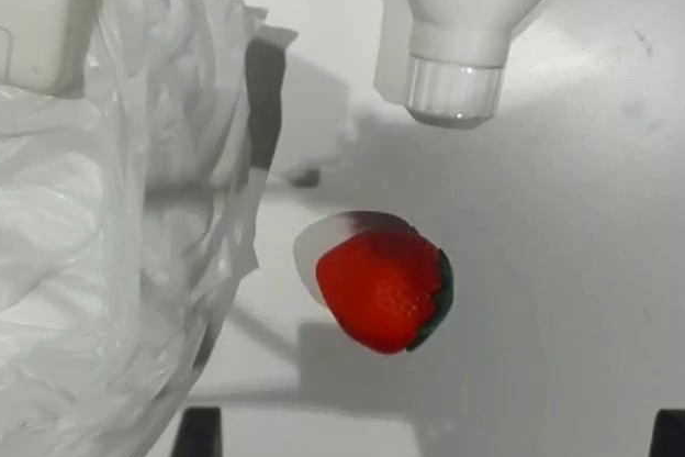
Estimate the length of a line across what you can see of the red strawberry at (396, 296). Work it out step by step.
Real size: about 4.5 cm
Opposite edges: (356, 235), (425, 339)
Apparent size = sqrt((425 - 356)^2 + (339 - 235)^2) = 125 px
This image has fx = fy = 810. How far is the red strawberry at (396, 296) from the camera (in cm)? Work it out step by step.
Distance from the camera = focal length * real size / apparent size = 810 * 4.5 / 125 = 29.2 cm
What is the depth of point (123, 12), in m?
0.248
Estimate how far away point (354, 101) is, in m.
0.291
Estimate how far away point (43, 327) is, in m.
0.328
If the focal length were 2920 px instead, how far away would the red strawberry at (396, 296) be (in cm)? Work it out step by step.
Distance from the camera = focal length * real size / apparent size = 2920 * 4.5 / 125 = 105.1 cm
